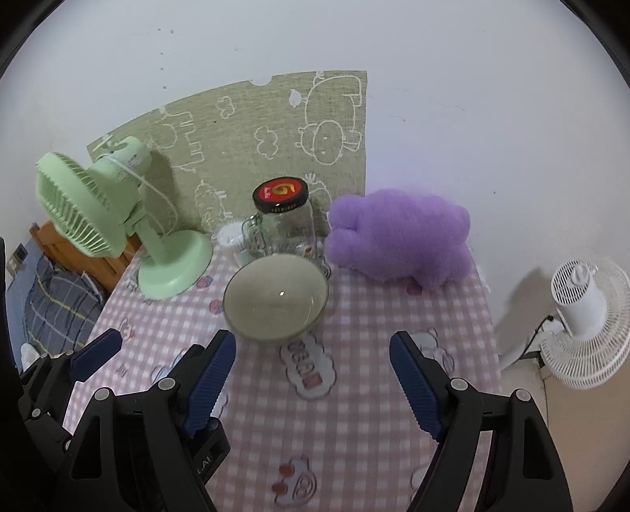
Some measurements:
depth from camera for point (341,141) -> 32.4 cm
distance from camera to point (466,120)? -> 25.7 cm
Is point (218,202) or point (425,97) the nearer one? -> point (425,97)
